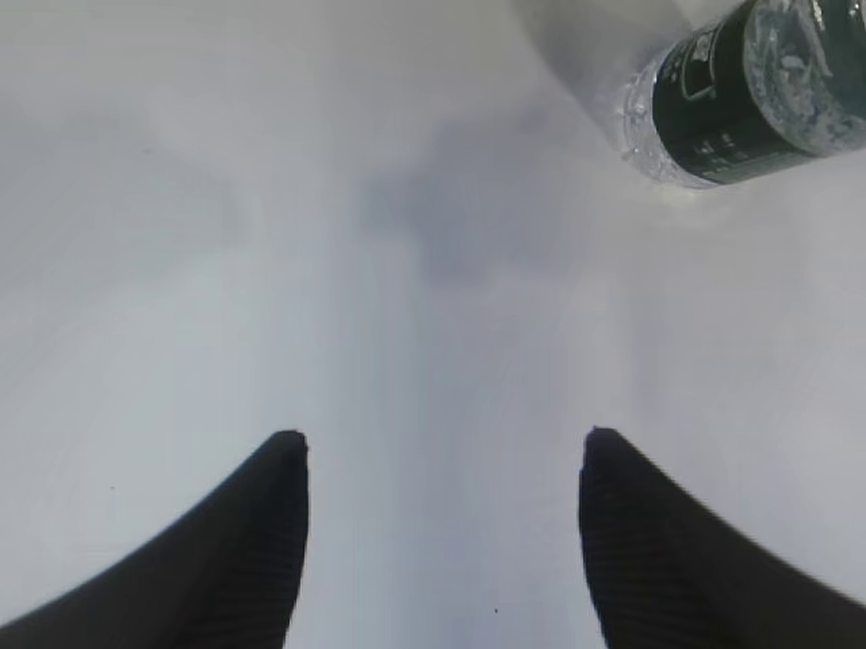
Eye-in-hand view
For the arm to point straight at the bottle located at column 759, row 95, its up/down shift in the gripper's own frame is 60 millimeters up.
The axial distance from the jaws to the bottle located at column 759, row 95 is 95 millimeters.
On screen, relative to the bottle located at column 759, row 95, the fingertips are lower.
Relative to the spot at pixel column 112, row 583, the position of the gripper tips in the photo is higher.
